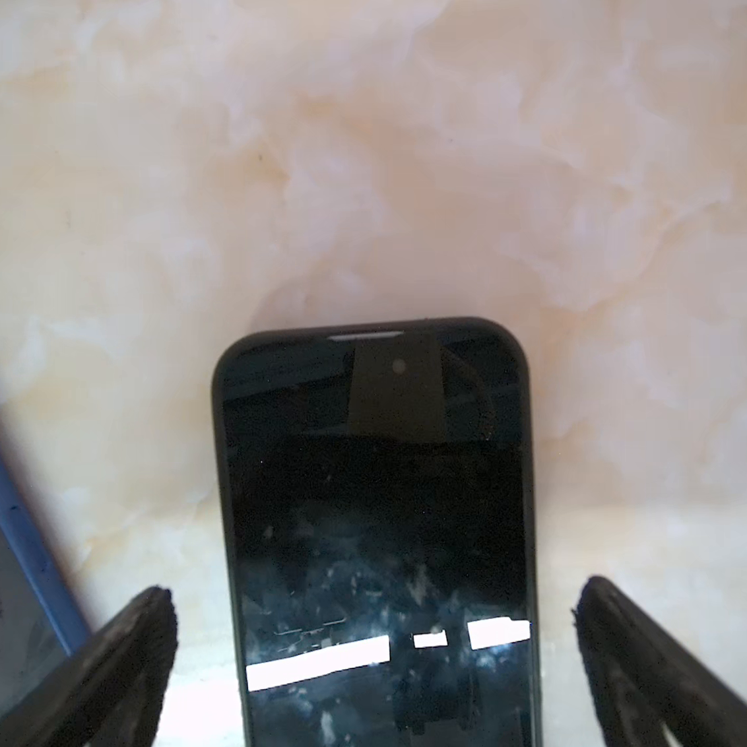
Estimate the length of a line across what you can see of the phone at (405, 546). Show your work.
Real size ≈ 7.5 cm
Endpoints: (227, 555), (533, 541)
Size in pixels = √((533 - 227)² + (555 - 541)²) = 306 px
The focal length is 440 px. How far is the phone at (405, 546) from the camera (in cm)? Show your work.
Depth = focal length · real size / size in pixels = 440 · 7.5 / 306 = 10.8 cm
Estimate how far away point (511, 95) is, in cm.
10.8
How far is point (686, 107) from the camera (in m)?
0.107
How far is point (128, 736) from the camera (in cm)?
8.0
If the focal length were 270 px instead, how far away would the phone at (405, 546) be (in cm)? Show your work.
Depth = focal length · real size / size in pixels = 270 · 7.5 / 306 = 6.6 cm
